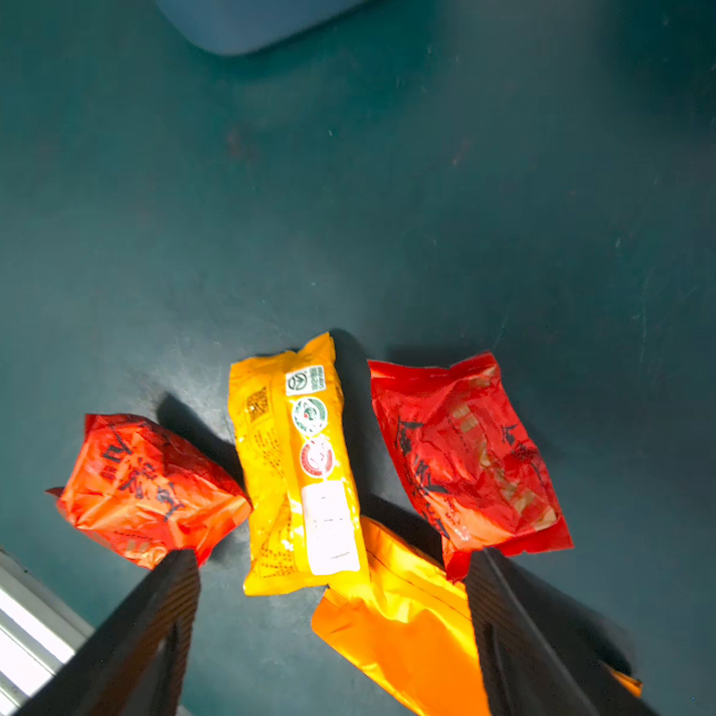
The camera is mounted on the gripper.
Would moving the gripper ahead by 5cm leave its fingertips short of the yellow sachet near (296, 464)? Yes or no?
yes

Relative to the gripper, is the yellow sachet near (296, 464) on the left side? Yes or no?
yes

